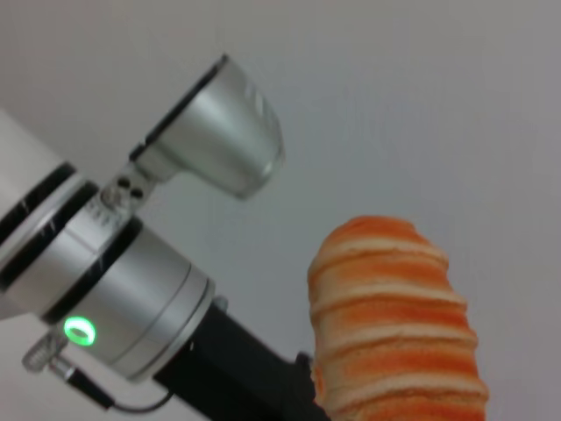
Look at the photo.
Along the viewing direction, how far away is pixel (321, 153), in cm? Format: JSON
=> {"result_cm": 49.5}
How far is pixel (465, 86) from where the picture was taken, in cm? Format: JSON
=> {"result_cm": 43.1}
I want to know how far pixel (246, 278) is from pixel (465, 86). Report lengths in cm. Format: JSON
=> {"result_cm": 28.7}
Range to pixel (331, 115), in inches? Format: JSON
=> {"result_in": 19.0}
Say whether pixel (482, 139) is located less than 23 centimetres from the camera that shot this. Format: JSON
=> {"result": false}
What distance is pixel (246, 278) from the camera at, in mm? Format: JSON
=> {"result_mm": 564}
